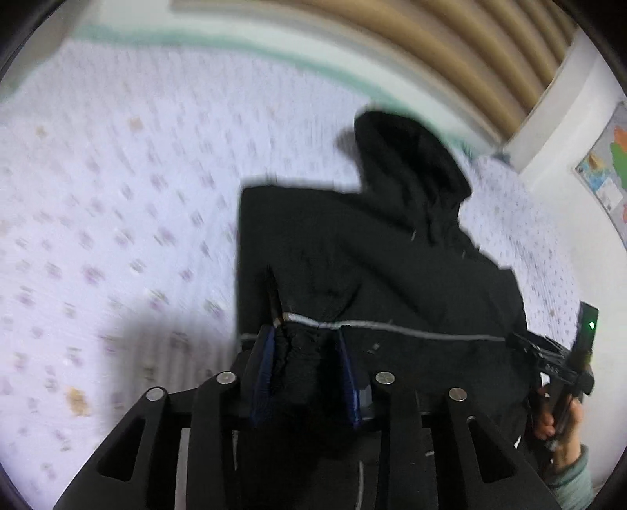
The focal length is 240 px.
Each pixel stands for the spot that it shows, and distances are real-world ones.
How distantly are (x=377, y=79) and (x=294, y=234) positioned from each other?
0.75 meters

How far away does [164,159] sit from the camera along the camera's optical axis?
8.20 inches

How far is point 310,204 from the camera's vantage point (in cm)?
23.3

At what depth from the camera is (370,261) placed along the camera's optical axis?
21.3cm

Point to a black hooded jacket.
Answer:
(352, 243)

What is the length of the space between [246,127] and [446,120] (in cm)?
83.8

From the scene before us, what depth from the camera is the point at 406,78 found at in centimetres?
59.3

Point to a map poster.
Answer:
(607, 176)

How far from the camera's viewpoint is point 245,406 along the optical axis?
0.06 m

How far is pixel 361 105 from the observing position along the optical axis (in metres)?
0.53

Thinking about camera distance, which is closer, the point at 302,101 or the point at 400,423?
the point at 400,423

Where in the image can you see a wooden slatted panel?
(469, 58)

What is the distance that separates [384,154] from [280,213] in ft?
0.72

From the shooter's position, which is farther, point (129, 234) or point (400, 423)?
point (129, 234)

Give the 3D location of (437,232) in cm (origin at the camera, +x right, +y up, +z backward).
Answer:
(18.4, 4.8, -31.7)

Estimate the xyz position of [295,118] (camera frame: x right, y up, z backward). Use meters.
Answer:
(-0.027, 0.257, -0.367)

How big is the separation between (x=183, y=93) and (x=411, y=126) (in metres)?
0.40

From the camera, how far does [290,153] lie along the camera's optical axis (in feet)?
1.00

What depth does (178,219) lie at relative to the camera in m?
0.18

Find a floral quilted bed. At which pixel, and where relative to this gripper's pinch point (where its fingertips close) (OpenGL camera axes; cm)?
(118,196), offset (-17.7, 9.8, -3.2)

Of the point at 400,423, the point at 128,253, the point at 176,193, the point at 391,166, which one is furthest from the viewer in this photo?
the point at 391,166
